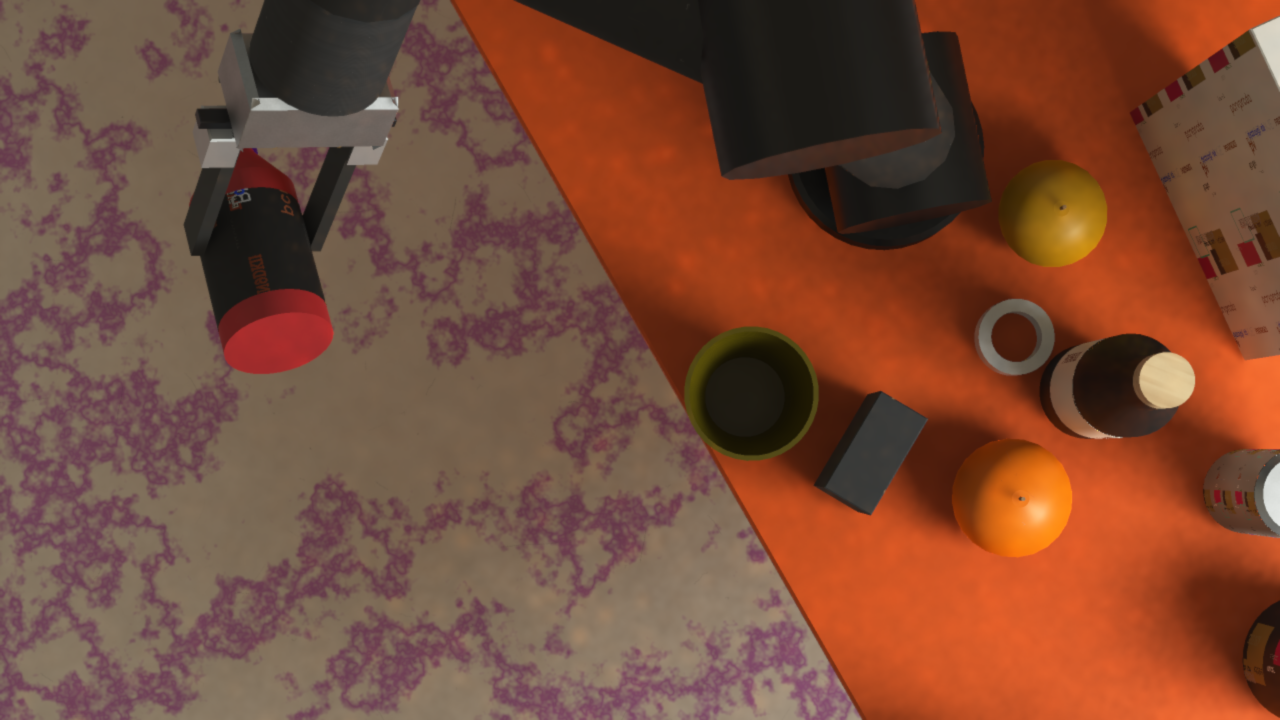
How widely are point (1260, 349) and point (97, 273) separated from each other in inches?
52.63

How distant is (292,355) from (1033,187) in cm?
47.5

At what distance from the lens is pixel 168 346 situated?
7.965ft

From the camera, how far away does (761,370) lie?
4.980 ft

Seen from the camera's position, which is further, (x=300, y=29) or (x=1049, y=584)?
(x=1049, y=584)

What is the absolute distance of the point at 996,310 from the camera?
150.5 centimetres

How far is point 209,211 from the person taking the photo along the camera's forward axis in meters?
1.26

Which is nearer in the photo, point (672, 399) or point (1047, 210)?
point (1047, 210)

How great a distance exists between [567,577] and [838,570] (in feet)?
3.04

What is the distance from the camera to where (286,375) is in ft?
7.96

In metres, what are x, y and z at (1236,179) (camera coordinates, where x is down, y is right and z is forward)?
(-0.103, 0.340, 1.367)

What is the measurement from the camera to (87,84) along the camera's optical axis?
2.44 metres

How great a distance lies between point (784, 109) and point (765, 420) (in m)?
0.58

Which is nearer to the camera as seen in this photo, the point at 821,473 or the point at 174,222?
the point at 821,473

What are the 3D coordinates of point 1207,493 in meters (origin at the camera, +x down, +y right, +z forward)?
(0.084, 0.356, 1.503)

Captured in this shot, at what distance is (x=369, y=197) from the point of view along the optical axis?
2434 millimetres

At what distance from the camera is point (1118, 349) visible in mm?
1365

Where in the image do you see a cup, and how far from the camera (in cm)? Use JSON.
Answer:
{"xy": [751, 393], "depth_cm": 151.7}
